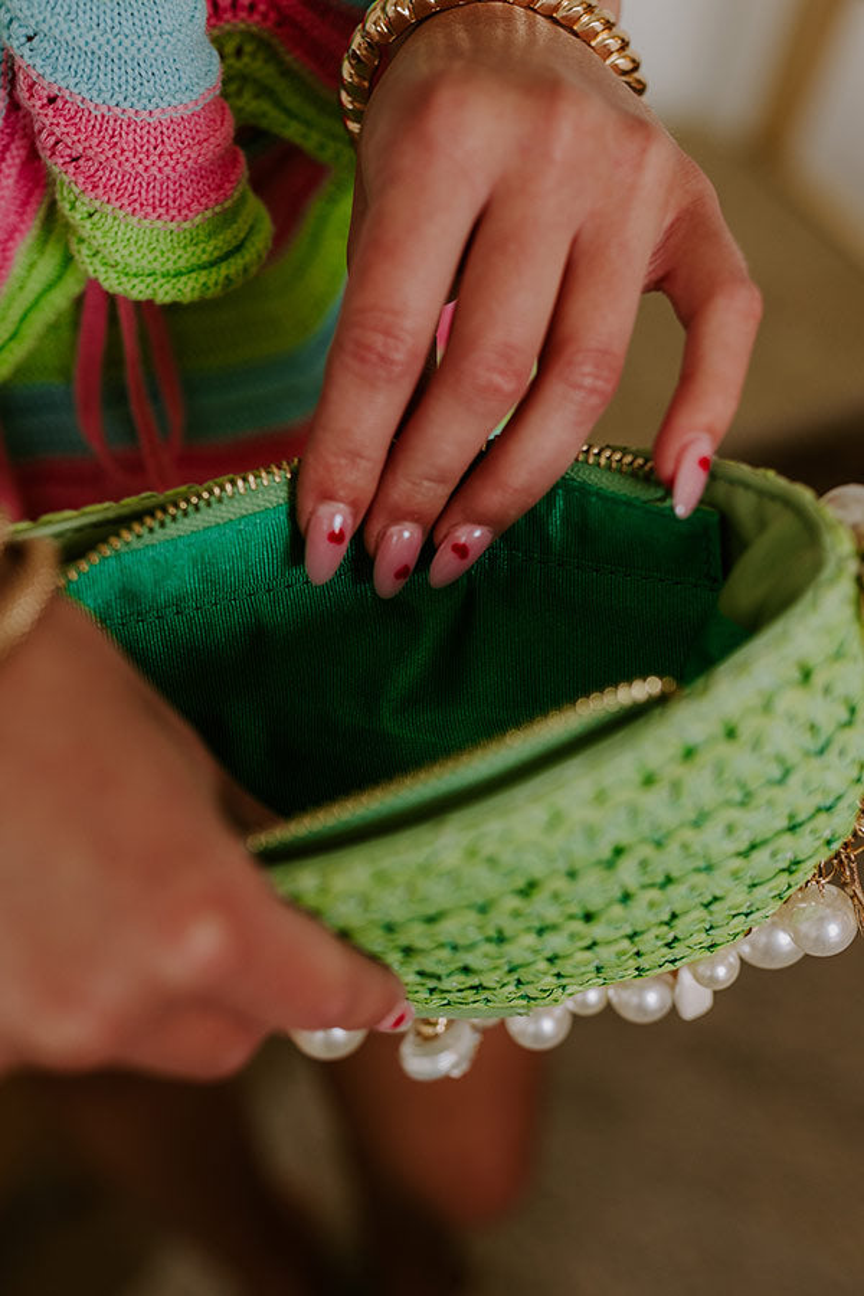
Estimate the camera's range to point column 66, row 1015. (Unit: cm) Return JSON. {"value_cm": 18.4}
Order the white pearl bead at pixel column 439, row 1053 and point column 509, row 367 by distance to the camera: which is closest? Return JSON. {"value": "point column 509, row 367"}
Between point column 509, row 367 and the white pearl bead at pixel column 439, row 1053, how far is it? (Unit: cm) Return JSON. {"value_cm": 12.5}
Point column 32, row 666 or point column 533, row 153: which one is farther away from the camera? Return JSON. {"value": "point column 533, row 153"}
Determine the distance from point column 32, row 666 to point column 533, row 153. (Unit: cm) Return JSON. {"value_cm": 9.8}
